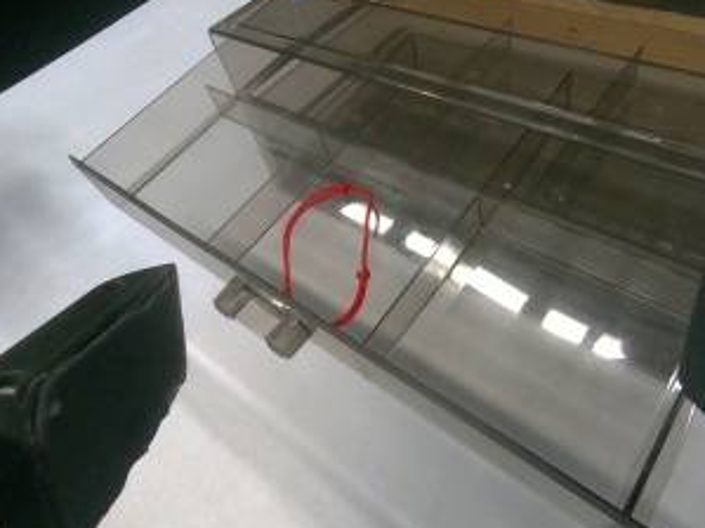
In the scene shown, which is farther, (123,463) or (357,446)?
(357,446)

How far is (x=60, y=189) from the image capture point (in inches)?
14.32

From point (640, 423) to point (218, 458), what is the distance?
0.559 feet

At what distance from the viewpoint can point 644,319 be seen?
0.589ft

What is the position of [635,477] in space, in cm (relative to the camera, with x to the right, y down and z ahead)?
(6.0, 4.5, 10.6)

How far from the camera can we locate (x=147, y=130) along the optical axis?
0.723 ft

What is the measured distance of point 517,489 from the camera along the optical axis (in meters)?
0.187

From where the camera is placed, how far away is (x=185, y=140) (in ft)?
0.772

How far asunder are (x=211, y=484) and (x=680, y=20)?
283 millimetres

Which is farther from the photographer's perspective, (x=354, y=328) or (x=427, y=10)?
(x=427, y=10)

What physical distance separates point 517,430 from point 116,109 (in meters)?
0.381

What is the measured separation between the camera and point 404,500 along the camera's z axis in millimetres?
194

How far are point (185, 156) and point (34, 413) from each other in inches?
7.74

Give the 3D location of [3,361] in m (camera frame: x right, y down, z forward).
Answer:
(-0.040, 0.011, 0.061)

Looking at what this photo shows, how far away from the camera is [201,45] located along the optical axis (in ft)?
1.470

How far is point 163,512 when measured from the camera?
21.3cm

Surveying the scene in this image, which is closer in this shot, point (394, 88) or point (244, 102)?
point (394, 88)

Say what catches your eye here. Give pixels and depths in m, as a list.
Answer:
- small handle (262, 317): 0.159 m
